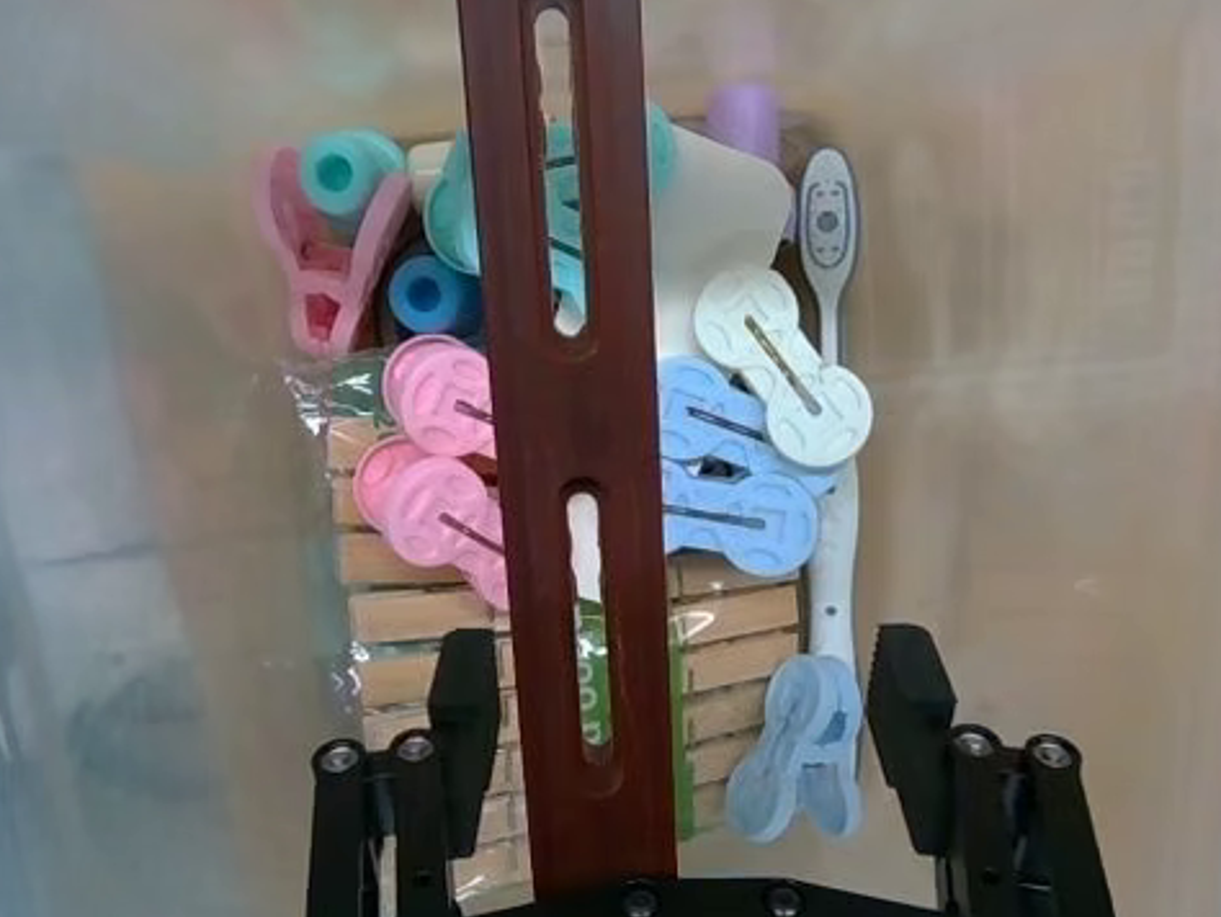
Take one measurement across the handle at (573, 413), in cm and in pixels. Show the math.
Physical size ≈ 2.0 cm
Opposite edges: (493, 420), (654, 406)
Apparent size = √((654 − 493)² + (420 − 406)²) = 162 px
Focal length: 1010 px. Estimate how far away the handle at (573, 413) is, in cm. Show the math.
Depth = focal length × physical size ÷ apparent size = 1010 × 2.0 ÷ 162 = 12.5 cm
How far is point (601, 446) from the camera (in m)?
0.127
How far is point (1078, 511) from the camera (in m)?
0.295
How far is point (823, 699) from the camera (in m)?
0.269
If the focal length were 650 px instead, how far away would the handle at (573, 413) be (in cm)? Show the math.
Depth = focal length × physical size ÷ apparent size = 650 × 2.0 ÷ 162 = 8.0 cm
